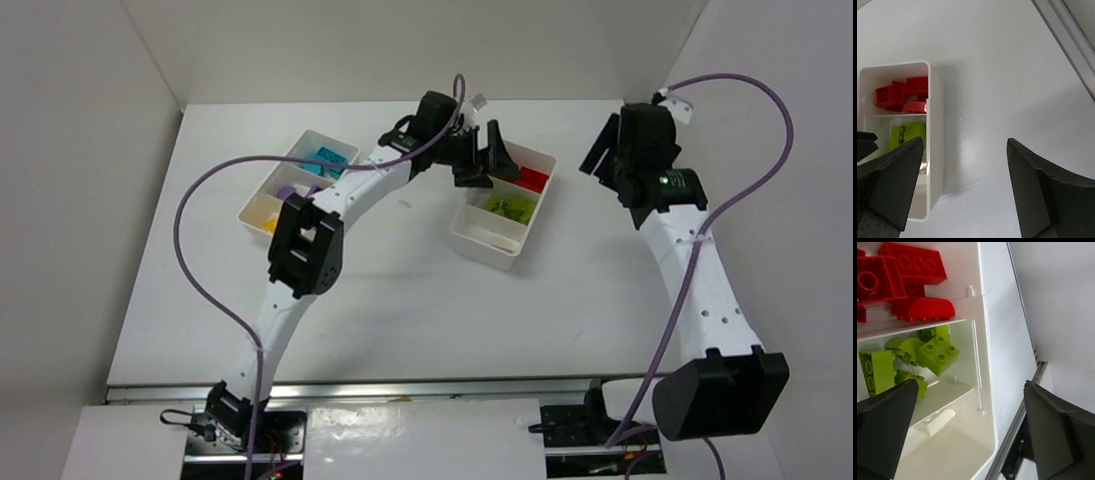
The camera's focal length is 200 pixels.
What is the depth separation between the point at [1022, 163] and the point at [1002, 139], the farther of the two (inches)? Digits only.
11.1
What is the depth separation between the point at [1026, 224] and the tray at [935, 124], the farther of the two (inches)? Digits only.
9.7
What is the depth separation between the point at [968, 225] and the point at [864, 56], the farther of the two (inches)? Digits only.
2.6
Between the tray at [935, 124] and the metal rail at [1086, 74], how far is it (inches)? Digits only.
11.8
what depth is the metal rail at [1086, 74] at
Measure in inches. Digits only.
14.6
Estimate the distance between the camera and the point at [931, 46]. Measure in inches. Digits only.
16.7
